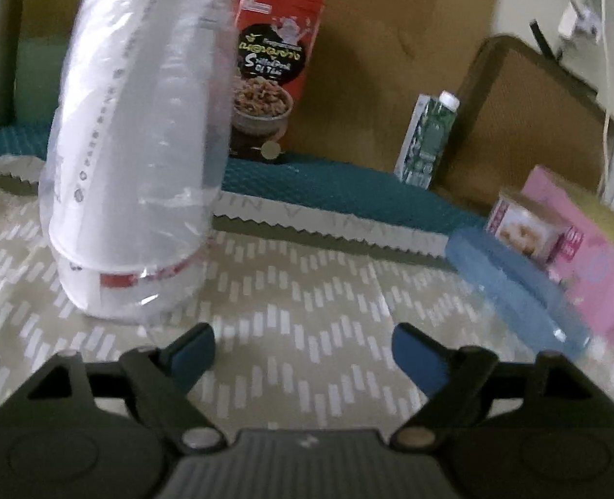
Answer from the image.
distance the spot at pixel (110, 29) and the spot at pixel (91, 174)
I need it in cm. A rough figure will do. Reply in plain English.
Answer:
Close to 5 cm.
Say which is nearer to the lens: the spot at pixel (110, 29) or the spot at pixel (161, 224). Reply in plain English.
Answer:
I'd say the spot at pixel (110, 29).
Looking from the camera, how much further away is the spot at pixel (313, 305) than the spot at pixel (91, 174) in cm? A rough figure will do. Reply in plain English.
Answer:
Something like 8 cm.
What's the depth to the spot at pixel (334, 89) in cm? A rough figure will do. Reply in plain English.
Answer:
Maybe 43 cm.
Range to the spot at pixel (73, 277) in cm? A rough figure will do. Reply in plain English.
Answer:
Around 14 cm.
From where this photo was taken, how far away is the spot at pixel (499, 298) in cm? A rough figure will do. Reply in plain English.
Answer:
The spot at pixel (499, 298) sits about 23 cm away.
